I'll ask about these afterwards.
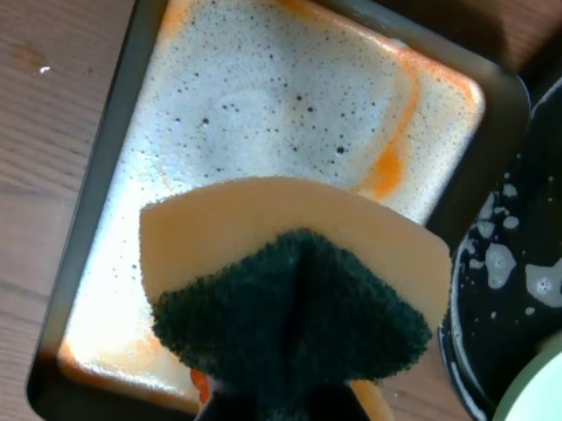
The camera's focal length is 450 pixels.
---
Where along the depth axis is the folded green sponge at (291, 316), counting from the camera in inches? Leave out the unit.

2.9

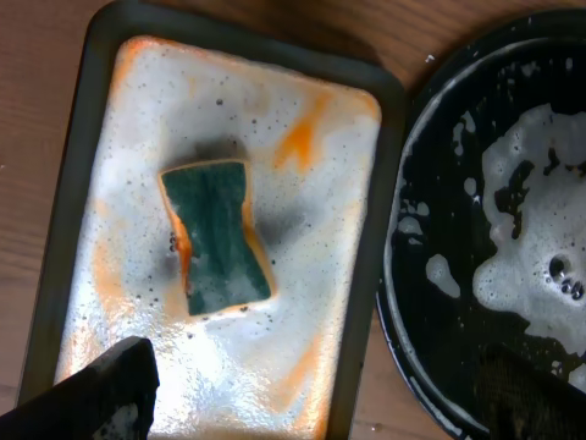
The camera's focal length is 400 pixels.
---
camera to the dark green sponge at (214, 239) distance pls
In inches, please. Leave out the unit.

9.4

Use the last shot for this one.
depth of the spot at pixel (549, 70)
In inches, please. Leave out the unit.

11.8

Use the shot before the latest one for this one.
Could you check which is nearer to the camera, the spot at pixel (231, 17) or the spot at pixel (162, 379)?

spot at pixel (231, 17)

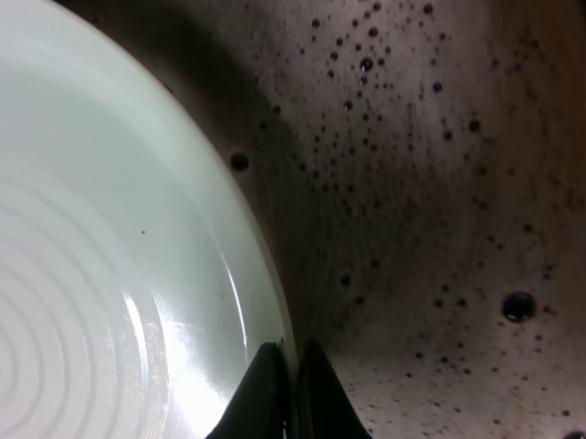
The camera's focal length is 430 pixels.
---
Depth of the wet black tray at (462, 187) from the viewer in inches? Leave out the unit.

3.7

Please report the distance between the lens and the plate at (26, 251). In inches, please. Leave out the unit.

4.1

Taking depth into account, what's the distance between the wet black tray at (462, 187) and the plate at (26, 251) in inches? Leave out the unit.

4.2

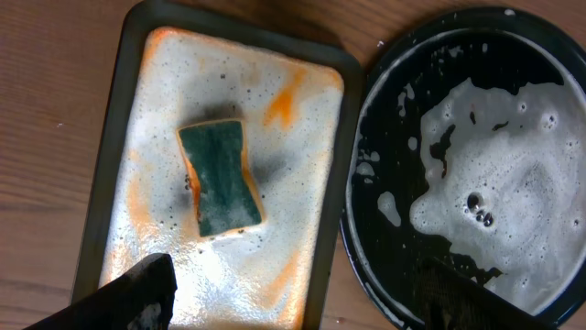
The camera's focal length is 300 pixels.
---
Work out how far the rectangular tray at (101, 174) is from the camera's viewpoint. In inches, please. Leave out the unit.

9.4

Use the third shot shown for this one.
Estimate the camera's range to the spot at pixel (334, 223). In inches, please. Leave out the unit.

3.8

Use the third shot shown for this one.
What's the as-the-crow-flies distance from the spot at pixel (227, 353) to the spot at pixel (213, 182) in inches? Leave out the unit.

1.6

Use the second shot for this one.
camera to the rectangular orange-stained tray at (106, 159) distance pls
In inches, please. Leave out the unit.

9.9

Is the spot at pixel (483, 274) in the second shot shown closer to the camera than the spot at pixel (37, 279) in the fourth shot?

no

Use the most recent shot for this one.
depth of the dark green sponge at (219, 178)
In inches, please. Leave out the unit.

9.3

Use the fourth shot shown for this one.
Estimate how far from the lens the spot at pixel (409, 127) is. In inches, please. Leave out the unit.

11.8

